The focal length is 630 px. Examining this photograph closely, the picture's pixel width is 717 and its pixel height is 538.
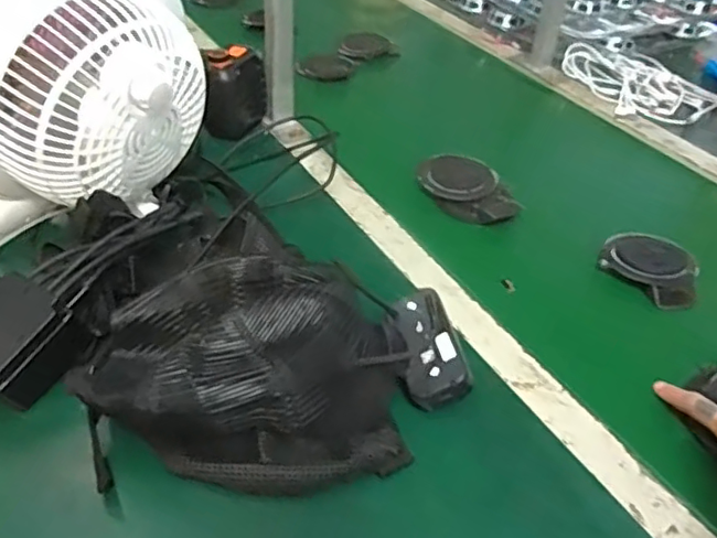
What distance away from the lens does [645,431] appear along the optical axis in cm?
87.1

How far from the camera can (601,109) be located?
0.89 metres

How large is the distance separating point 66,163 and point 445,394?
36.1 cm

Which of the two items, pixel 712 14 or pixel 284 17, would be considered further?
pixel 712 14

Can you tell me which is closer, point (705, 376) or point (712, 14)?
point (705, 376)

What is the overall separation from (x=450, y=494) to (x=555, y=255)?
0.68m

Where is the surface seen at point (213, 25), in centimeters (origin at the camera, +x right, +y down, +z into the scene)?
(-26.4, -44.3, 115.0)

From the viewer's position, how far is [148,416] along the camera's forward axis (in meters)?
0.40

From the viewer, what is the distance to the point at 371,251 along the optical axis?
0.64 metres

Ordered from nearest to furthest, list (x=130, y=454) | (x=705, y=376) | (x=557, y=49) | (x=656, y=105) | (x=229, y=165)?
(x=130, y=454), (x=705, y=376), (x=229, y=165), (x=656, y=105), (x=557, y=49)

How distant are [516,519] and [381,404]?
0.12 meters

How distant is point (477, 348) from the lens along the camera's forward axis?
1.786 feet

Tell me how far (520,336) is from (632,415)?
23.5cm

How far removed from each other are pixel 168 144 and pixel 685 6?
95.1 centimetres

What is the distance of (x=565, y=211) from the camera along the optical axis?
1044 millimetres

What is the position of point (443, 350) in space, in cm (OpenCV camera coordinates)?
(6.6, 6.3, 48.8)

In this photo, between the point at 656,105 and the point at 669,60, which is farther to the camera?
the point at 669,60

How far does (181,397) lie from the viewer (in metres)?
0.40

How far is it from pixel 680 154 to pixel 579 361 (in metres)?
0.35

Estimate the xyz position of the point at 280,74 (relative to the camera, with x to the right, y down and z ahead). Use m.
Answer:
(-0.096, -0.241, 0.782)

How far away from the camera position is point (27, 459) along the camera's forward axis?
44.4 centimetres

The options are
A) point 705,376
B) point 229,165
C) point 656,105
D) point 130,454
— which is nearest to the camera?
point 130,454

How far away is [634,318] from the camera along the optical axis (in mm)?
919
